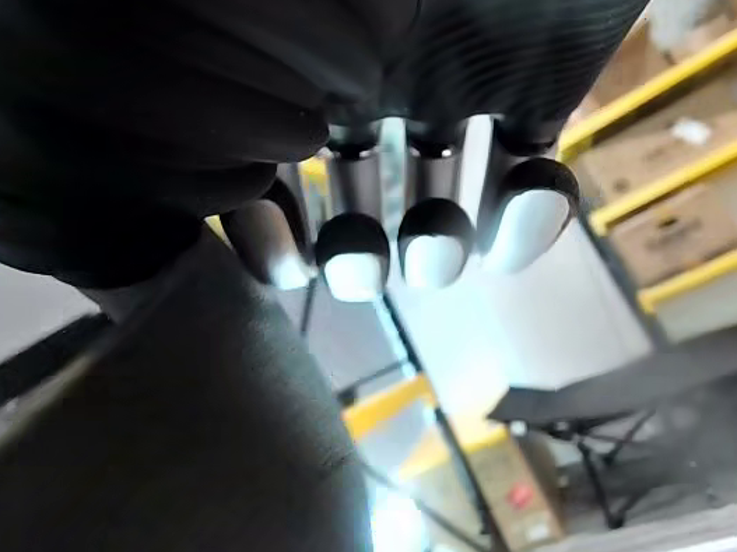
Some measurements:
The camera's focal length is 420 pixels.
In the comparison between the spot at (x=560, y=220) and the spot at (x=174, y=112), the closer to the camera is the spot at (x=174, y=112).
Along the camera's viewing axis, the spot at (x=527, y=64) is 7.5 centimeters out.
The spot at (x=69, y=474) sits 7.7 centimeters from the camera.
